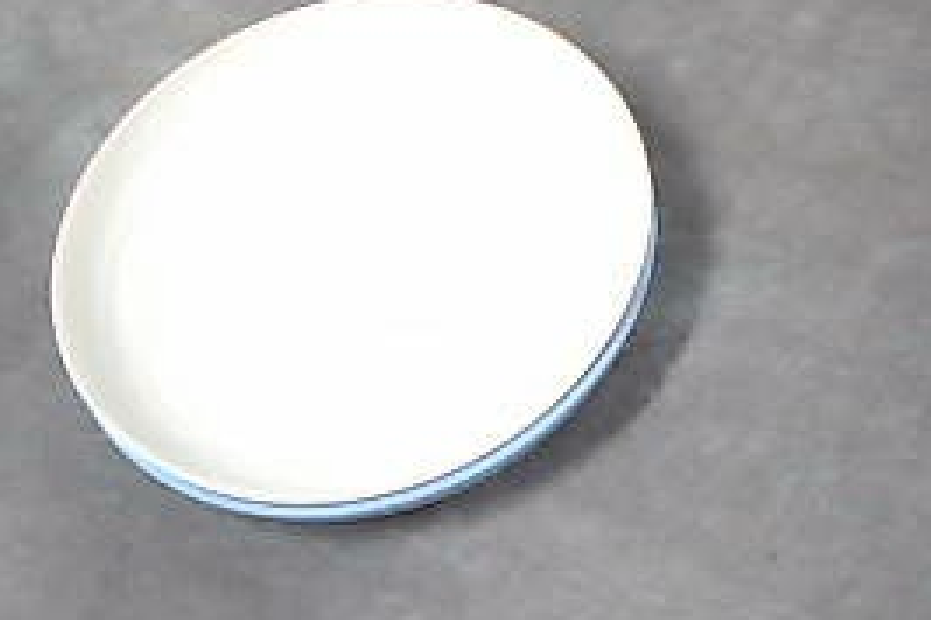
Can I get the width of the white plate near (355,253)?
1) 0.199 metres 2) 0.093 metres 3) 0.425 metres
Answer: 1
